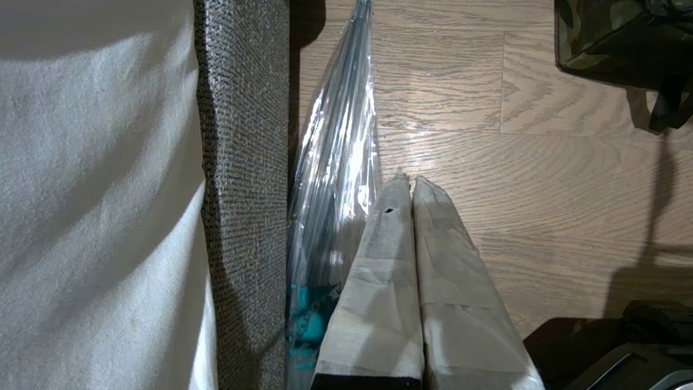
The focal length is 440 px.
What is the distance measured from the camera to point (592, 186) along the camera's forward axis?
0.54m

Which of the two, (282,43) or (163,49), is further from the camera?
(282,43)

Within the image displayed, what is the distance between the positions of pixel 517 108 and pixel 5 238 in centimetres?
54.5

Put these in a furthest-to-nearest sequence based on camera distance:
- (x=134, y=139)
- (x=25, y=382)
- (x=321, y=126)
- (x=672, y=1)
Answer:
(x=321, y=126) > (x=672, y=1) > (x=134, y=139) > (x=25, y=382)

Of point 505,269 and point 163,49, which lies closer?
point 163,49

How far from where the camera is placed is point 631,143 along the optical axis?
537mm

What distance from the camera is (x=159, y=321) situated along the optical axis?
0.622ft

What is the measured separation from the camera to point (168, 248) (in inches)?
8.14

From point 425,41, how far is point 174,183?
1.434 ft

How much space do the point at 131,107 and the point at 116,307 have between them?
7.8cm

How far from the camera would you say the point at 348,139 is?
529 mm

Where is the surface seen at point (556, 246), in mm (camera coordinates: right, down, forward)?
(273, 68, 544)

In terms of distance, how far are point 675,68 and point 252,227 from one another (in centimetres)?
47.5

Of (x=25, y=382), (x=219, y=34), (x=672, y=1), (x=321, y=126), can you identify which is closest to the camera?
(x=25, y=382)

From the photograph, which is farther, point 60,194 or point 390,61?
point 390,61

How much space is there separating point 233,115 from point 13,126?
16.4cm

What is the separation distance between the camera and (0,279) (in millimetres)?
119

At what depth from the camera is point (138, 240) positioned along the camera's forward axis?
18.3 centimetres

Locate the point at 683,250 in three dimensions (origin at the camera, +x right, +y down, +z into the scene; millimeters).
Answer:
(439, 72, 531)

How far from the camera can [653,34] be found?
1.322ft

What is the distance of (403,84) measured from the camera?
0.56 metres

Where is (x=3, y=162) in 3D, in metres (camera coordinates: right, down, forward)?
(-0.090, -0.008, 0.118)

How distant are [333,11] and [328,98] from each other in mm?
125
